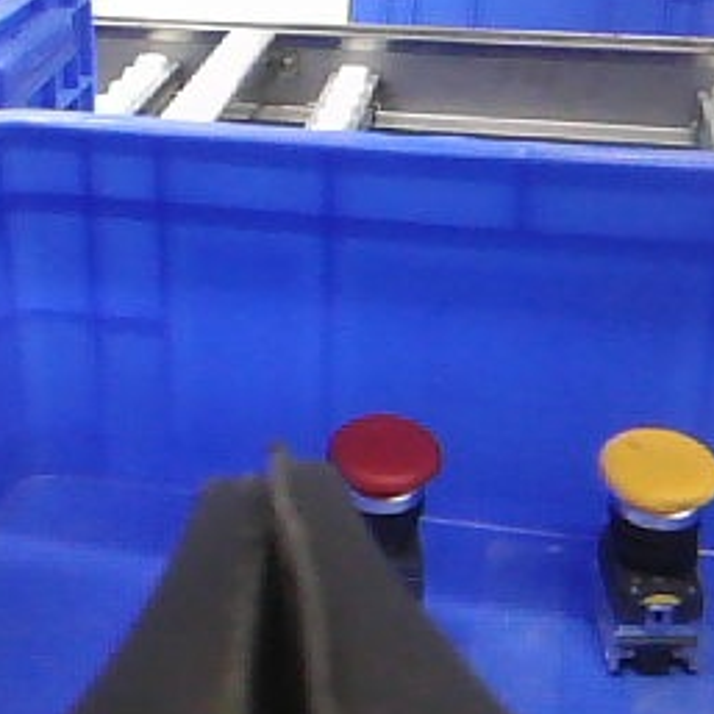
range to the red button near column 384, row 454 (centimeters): 45.7
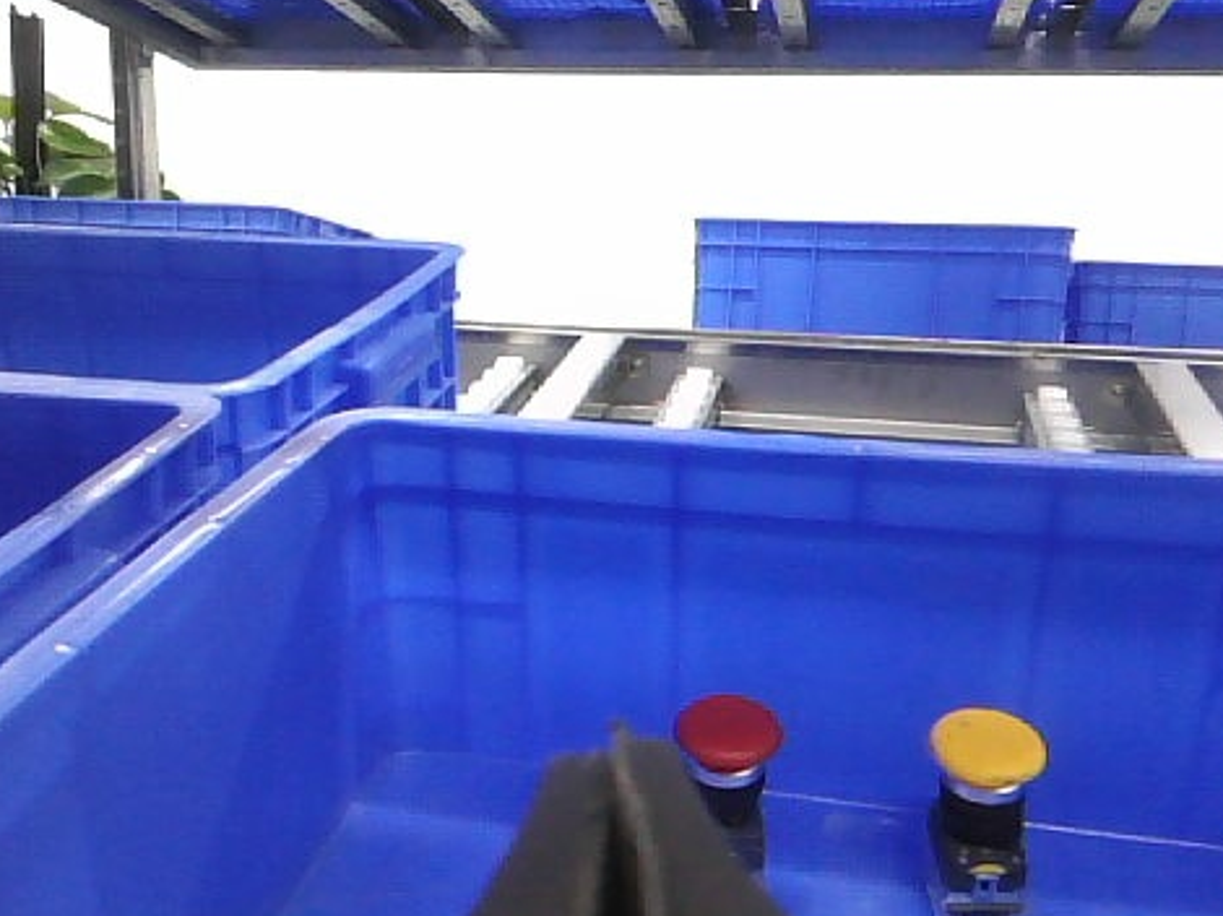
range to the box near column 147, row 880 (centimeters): 38.8
